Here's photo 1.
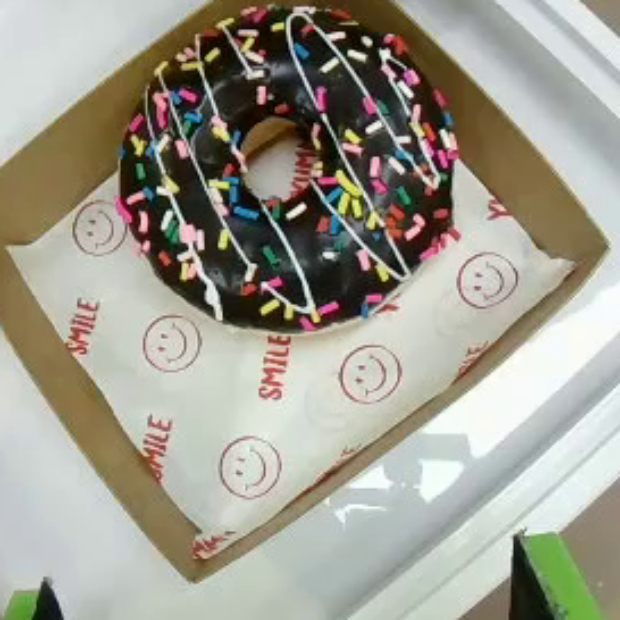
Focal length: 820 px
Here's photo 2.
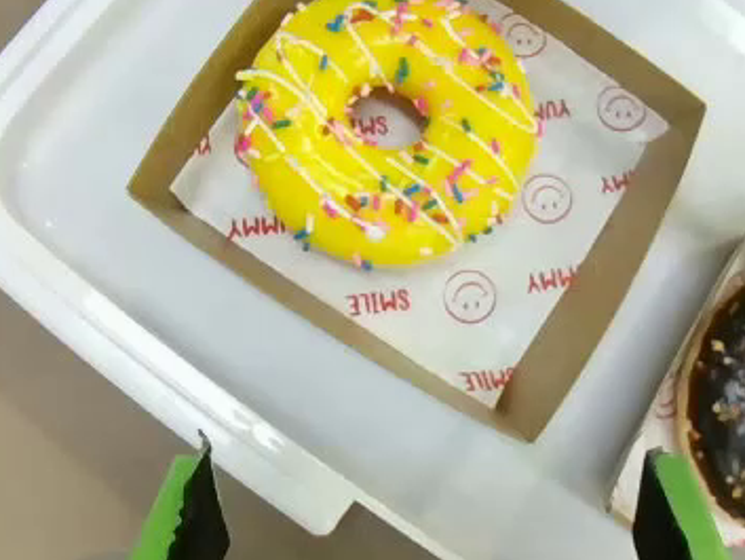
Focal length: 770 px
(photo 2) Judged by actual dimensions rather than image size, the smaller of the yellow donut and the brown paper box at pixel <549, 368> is the yellow donut.
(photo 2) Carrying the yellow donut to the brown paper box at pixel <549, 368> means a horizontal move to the right in the frame.
